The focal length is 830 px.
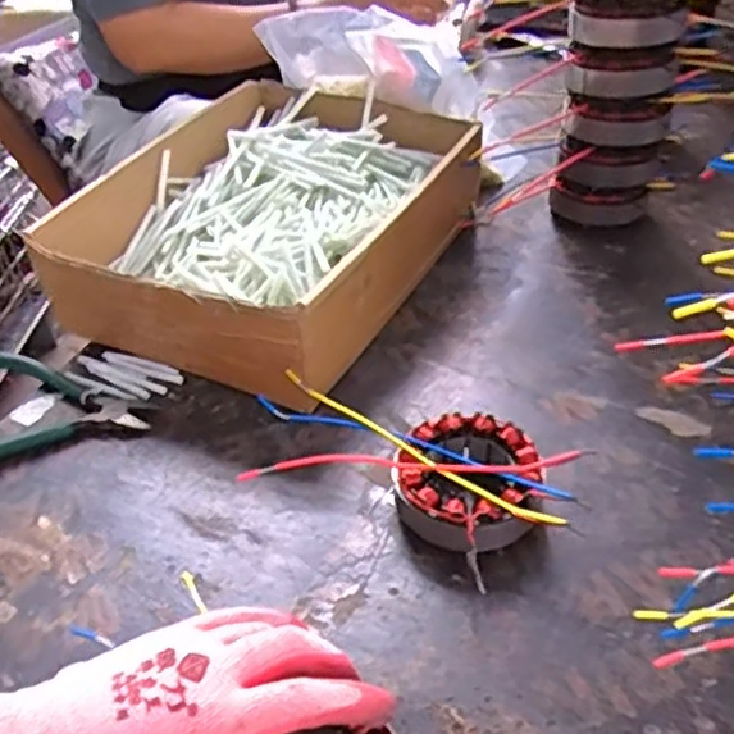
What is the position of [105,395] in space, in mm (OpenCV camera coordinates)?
(-185, 20, 586)

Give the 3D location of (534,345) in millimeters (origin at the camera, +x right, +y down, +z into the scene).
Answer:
(125, -16, 620)

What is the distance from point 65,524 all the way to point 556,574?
0.295 meters

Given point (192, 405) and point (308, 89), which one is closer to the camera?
point (192, 405)

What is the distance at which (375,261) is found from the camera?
0.586m

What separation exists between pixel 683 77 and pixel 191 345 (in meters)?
0.438

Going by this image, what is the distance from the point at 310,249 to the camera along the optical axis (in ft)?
2.020

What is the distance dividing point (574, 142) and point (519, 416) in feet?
0.881

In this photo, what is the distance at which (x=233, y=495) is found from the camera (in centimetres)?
52.1

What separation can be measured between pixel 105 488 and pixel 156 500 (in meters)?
0.039

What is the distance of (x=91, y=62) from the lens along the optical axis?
3.583ft

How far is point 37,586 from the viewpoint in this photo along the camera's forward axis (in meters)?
0.477

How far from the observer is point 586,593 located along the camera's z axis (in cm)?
45.7

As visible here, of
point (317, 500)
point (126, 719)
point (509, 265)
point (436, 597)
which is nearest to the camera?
point (126, 719)

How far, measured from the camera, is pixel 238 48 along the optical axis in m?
1.000

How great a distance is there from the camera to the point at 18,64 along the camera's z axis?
113.4cm

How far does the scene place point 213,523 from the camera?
50.6cm

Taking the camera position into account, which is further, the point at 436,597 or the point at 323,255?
the point at 323,255

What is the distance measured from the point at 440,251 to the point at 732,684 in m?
0.408

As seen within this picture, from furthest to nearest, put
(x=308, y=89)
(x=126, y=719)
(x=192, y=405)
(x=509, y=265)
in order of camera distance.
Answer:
1. (x=308, y=89)
2. (x=509, y=265)
3. (x=192, y=405)
4. (x=126, y=719)

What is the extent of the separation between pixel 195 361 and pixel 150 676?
11.77 inches

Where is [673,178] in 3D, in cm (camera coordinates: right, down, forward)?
(26.4, -16.3, 72.1)

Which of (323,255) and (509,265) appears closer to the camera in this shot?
(323,255)
